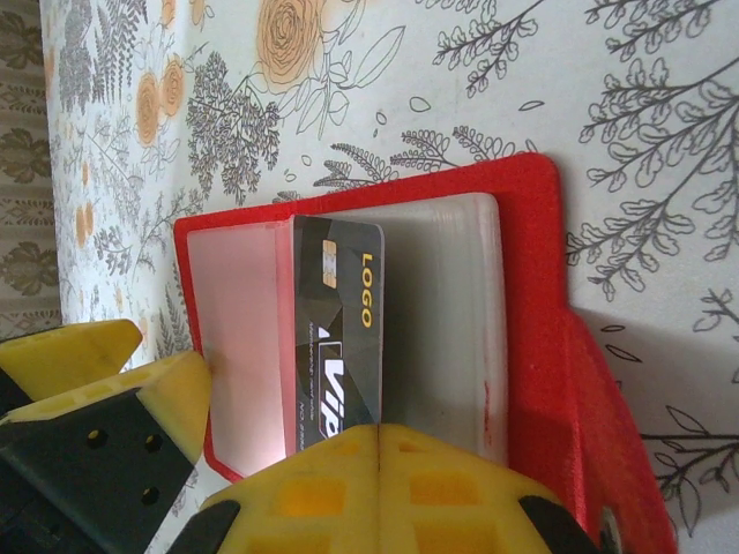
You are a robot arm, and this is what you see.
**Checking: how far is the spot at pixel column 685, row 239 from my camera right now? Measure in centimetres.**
Looks like 7.0cm.

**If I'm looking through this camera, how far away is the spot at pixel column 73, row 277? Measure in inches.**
About 17.7in from the camera.

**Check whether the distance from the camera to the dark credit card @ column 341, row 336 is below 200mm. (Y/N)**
Y.

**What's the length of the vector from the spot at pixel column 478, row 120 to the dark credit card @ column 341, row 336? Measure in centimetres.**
roughly 5.6cm

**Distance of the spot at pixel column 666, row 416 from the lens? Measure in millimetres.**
Roughly 73mm.

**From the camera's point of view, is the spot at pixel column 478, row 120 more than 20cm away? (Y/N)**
N.

